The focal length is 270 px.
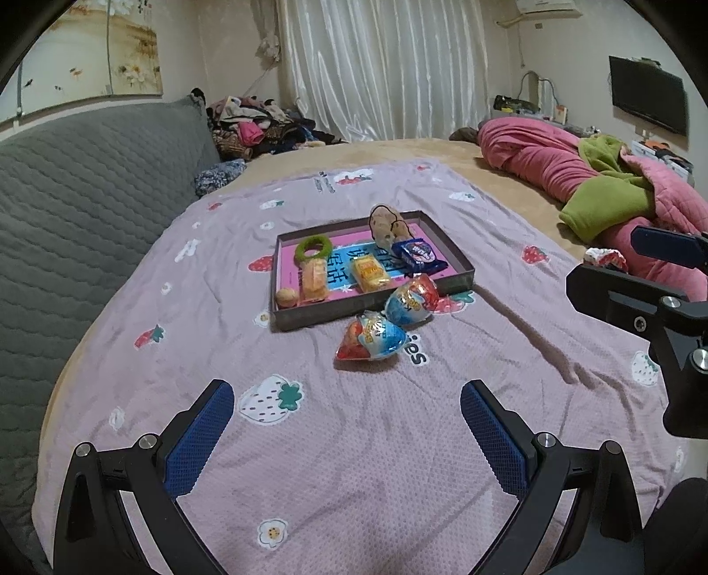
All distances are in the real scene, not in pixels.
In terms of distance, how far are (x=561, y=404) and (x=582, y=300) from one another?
0.773 ft

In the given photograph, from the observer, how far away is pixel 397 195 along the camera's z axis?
66.1 cm

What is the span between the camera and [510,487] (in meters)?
0.06

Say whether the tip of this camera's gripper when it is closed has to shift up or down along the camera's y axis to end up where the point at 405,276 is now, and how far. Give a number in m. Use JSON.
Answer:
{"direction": "up", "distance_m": 0.077}

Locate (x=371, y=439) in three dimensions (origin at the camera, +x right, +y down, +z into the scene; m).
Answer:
(0.021, 0.131, 0.240)

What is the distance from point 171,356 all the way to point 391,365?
0.31m

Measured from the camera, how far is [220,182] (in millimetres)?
1110

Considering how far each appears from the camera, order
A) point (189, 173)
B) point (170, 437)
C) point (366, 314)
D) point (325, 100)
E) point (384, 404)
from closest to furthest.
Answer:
point (170, 437) < point (384, 404) < point (366, 314) < point (189, 173) < point (325, 100)

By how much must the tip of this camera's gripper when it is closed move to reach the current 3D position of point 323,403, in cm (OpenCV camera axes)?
(-2.8, 7.3, 14.8)

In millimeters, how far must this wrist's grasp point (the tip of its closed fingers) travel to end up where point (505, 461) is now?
83

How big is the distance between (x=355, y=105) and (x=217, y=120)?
1280mm

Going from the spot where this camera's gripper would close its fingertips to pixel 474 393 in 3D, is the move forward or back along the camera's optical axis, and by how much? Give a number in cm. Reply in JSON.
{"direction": "back", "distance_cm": 3.1}

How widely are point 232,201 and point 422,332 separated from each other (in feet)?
2.51

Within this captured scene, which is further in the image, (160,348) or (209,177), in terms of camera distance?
(209,177)

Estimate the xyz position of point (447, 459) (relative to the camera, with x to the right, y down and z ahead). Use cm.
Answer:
(8.9, 14.2, 20.7)

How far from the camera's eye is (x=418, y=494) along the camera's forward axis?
18.8 centimetres

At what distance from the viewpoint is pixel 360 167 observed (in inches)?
37.08

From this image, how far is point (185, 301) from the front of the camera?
438mm

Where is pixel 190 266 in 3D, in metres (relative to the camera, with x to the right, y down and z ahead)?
(-0.352, -0.080, 0.528)

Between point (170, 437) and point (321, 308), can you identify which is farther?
point (321, 308)

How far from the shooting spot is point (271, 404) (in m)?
0.28

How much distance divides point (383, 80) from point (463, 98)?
0.98 meters

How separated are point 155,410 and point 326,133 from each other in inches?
91.17

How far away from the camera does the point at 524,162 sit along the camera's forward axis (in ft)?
2.38

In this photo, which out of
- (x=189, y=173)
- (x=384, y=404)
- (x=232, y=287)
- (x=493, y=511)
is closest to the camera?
(x=493, y=511)

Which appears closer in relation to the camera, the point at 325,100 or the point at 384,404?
the point at 384,404

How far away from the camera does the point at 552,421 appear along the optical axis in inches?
8.30
